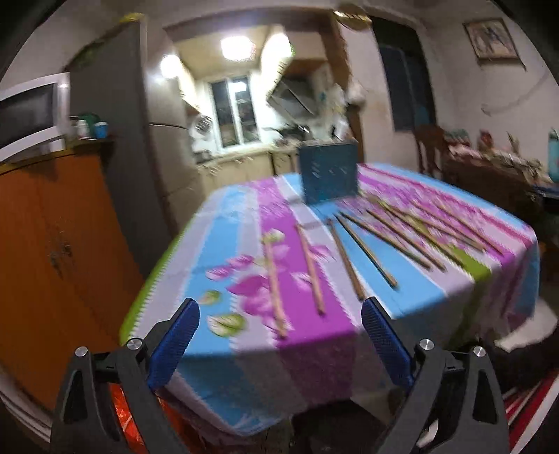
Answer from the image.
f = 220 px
> Looking from the camera, how much further away is the point at (443,124) than the point at (232,199)?
Along the depth axis, the point at (443,124) lies beyond the point at (232,199) by 947 millimeters.
> Based on this photo, what's the distance between the point at (294,196) and the point at (299,324)?
The point at (299,324) lies at a distance from the point at (294,196) of about 447 millimeters.
> How far is the point at (180,182) to the point at (114,136)?
As the crow flies, the point at (180,182) to the point at (114,136) is 454 millimeters.
